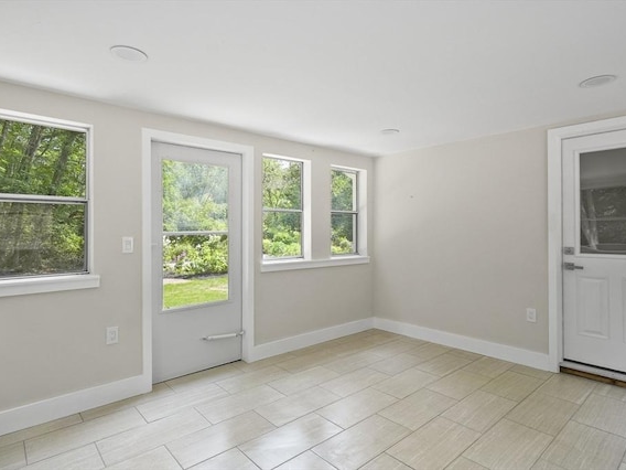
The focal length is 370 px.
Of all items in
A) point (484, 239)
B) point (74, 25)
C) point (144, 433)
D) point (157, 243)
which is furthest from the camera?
point (484, 239)

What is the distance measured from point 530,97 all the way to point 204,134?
2.71 metres

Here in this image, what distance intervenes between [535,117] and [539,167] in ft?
1.70

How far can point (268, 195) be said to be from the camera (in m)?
4.00

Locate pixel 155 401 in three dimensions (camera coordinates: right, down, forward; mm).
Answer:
(-1221, 1289, 2865)

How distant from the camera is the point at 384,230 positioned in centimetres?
488

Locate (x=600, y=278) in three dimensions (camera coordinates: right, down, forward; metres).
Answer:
(2.55, 0.39, 3.26)

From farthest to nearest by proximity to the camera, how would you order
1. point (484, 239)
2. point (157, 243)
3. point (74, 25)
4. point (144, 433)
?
point (484, 239), point (157, 243), point (144, 433), point (74, 25)

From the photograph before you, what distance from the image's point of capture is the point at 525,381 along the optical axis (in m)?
3.21

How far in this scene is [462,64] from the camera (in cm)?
222

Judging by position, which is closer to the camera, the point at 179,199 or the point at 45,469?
the point at 45,469

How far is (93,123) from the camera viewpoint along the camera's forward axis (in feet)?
9.11

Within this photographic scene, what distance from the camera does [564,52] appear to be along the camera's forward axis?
2066 mm

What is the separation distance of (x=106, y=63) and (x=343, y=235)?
327cm

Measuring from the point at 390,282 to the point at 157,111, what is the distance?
3330 mm

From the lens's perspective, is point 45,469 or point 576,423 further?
point 576,423

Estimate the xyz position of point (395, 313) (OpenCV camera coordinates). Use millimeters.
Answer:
(1059, 1018, 4751)

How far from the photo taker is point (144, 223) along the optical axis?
119 inches

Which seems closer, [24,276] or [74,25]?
[74,25]

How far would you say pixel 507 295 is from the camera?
3.75 metres

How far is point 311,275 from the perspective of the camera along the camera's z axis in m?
4.27

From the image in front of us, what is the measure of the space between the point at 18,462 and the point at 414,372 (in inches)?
116

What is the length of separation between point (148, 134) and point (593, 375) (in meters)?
4.37
